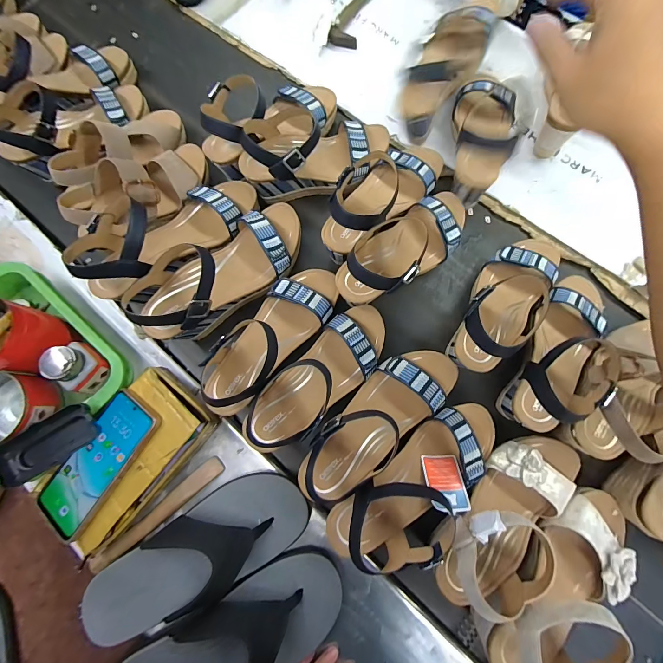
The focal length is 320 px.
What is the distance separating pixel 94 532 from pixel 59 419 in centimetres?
14.0

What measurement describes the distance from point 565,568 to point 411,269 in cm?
40.9

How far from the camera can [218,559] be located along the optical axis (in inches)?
13.72

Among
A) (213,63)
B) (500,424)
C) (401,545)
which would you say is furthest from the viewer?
(213,63)

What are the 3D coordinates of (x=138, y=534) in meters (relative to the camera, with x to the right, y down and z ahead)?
(-0.247, 0.260, 0.409)

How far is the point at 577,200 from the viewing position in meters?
0.522

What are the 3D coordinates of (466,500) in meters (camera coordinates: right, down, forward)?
(0.165, 0.206, 0.390)

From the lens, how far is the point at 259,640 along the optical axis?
339 millimetres

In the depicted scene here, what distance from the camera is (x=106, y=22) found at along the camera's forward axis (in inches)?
26.37

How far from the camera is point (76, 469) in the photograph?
39.2 cm

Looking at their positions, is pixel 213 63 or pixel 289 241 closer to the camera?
pixel 289 241

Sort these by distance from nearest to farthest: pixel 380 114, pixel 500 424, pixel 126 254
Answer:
pixel 126 254 → pixel 500 424 → pixel 380 114

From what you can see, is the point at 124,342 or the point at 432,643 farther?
the point at 124,342

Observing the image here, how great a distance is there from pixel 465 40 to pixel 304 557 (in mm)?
764

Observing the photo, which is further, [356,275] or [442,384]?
[442,384]

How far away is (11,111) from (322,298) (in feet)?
1.869

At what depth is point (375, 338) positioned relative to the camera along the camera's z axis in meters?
0.454

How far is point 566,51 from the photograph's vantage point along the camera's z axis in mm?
237

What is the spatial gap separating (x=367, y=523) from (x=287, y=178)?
0.478 meters

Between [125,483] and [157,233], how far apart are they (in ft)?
1.137

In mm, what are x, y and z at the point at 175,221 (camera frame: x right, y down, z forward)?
(-245, -173, 502)

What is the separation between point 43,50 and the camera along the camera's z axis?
590mm

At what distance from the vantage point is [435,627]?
407 mm
